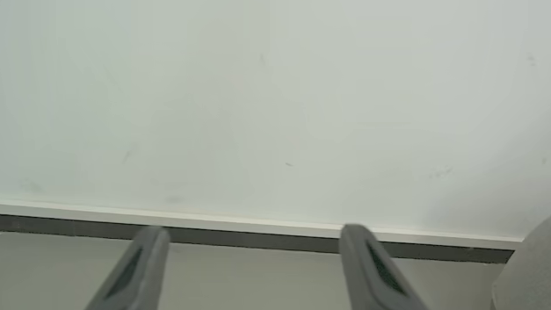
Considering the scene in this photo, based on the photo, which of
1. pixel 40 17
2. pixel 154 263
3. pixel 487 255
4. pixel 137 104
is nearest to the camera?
pixel 154 263

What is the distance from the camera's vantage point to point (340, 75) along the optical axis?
28.11 inches

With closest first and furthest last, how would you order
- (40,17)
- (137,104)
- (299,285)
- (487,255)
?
(40,17)
(137,104)
(299,285)
(487,255)

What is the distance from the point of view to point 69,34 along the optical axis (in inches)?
24.90

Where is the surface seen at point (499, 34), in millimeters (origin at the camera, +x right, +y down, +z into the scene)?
(349, -186, 712)

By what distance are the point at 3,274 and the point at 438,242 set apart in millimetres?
833

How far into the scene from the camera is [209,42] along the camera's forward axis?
0.664 metres

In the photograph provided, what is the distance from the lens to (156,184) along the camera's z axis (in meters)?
0.770

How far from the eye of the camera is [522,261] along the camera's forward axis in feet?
2.112

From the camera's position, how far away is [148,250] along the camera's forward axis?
0.316 ft

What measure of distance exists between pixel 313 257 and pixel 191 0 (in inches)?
20.88

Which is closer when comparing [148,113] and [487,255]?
[148,113]

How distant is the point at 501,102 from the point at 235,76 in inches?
17.94

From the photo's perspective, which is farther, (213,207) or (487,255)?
(487,255)

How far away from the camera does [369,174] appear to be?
31.99 inches

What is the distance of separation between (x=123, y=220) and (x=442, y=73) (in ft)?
2.009

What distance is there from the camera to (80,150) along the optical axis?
720 mm

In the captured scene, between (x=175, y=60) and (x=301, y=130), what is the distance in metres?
0.239

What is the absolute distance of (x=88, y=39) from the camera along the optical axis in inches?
25.16

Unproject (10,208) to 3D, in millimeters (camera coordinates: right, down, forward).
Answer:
(-480, 96, 741)

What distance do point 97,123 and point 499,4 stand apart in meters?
0.652

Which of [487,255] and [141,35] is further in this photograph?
[487,255]

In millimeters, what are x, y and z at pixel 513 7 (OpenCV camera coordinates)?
(360, -222, 694)
